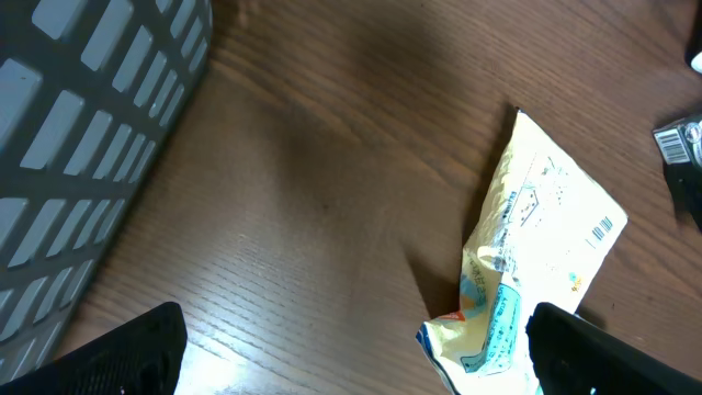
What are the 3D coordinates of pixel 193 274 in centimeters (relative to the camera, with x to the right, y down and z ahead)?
(-11.1, 5.3, 24.7)

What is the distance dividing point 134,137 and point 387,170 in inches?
6.66

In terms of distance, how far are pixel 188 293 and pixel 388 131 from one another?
188 mm

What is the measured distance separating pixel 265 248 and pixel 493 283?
156mm

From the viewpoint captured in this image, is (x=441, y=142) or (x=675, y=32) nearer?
(x=441, y=142)

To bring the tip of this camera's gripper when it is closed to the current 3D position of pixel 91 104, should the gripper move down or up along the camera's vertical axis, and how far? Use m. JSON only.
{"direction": "up", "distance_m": 0.066}

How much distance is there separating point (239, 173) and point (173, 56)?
3.88 inches

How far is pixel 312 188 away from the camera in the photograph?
10.43 inches

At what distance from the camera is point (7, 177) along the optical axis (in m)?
0.099

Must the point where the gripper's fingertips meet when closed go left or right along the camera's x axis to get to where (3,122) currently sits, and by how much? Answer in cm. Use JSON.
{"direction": "left", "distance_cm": 8.9}

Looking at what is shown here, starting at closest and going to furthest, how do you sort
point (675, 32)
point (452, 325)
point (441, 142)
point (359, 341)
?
point (452, 325) → point (359, 341) → point (441, 142) → point (675, 32)

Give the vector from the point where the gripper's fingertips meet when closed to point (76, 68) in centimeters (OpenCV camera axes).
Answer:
(-8.4, -7.3, 1.2)

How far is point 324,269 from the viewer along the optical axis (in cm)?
26.3

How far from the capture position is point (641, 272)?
312 millimetres

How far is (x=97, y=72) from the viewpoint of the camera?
11.8 centimetres

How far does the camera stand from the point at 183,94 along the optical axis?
0.214 meters

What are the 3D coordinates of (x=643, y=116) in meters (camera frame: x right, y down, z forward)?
(0.265, -0.074, 0.322)

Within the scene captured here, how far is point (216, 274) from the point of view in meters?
0.249

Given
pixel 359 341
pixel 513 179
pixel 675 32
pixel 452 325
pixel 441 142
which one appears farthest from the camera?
pixel 675 32

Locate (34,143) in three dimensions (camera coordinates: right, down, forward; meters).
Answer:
(-0.094, -0.016, 0.103)

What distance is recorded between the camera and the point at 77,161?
0.429 ft

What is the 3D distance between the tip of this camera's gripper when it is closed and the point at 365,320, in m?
0.181

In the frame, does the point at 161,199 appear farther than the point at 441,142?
No

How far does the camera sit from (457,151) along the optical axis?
0.287 metres

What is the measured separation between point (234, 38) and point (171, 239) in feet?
0.498

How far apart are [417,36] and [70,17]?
0.801 ft

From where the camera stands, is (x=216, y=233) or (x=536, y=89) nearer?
(x=216, y=233)
